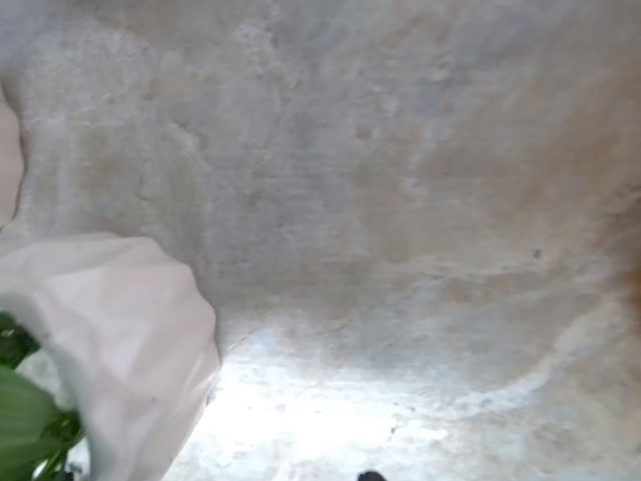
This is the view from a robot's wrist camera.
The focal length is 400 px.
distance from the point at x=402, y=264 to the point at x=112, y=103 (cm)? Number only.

12.6

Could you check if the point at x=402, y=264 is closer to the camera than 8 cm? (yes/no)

No.

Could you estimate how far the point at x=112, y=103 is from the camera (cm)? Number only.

15.0

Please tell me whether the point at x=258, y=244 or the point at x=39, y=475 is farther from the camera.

point at x=258, y=244

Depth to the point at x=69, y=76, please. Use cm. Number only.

14.9

